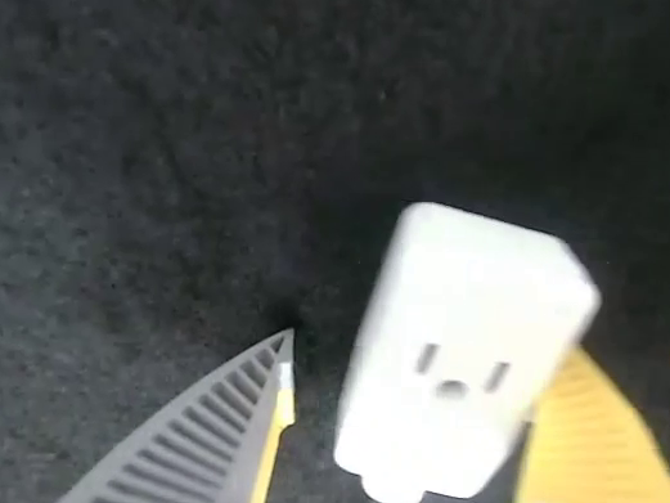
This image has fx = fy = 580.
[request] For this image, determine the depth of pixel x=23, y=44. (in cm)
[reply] 9.1 centimeters.
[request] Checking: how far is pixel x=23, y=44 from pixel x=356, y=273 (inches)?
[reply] 2.6 inches.
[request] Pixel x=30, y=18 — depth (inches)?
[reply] 3.5 inches.
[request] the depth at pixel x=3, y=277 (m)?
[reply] 0.108 meters.
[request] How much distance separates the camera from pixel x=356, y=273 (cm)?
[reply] 10.8 centimeters.
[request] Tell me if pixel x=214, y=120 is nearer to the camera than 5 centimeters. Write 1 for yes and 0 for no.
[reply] 0
